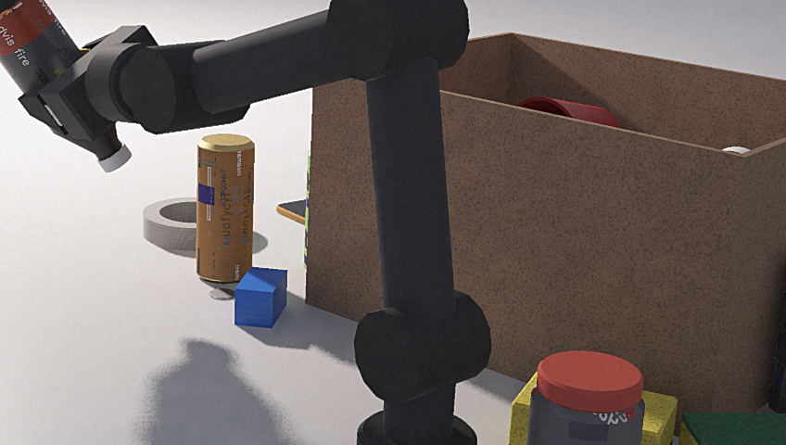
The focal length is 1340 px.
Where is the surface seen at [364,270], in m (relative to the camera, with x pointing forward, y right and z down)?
(1.169, -0.025, 0.041)

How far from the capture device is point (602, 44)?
2.668m

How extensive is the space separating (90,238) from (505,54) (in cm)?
46.3

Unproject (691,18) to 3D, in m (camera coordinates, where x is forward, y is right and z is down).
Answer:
(3.089, 0.687, -0.469)

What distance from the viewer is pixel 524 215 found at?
1.049 metres

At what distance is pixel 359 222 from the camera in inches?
45.72

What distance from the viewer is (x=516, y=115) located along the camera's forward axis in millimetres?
1035

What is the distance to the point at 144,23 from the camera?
2624 mm

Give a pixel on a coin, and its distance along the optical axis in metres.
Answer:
(221, 294), 1.230 metres

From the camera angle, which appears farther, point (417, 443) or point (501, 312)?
point (501, 312)

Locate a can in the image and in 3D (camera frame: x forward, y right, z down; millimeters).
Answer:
(224, 207), at (1235, -154, -14)

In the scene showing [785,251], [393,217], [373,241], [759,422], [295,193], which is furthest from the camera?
[295,193]

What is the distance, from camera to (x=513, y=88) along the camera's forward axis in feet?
4.552

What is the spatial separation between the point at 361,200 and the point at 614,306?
0.832 ft

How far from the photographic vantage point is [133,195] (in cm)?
152.0

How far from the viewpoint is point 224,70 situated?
36.21 inches

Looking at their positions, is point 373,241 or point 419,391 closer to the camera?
point 419,391

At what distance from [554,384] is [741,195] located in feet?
0.691

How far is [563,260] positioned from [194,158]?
2.489 ft
